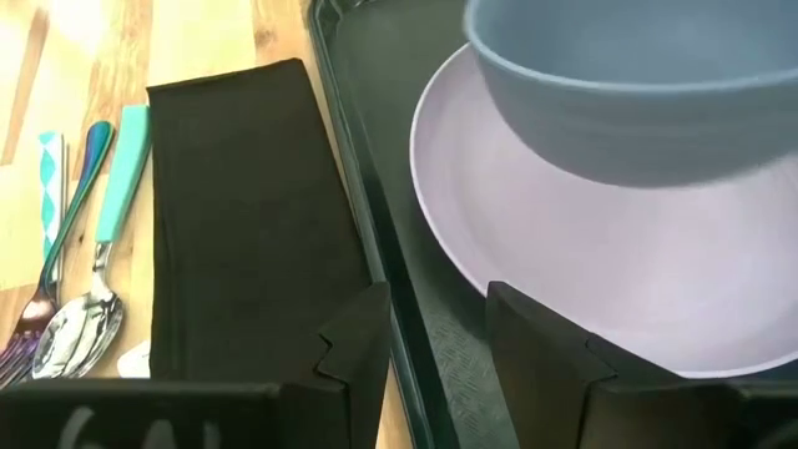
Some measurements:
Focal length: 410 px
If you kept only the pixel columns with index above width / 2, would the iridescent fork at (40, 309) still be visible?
no

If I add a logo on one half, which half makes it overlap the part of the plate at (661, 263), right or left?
right

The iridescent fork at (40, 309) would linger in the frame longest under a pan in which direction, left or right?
left

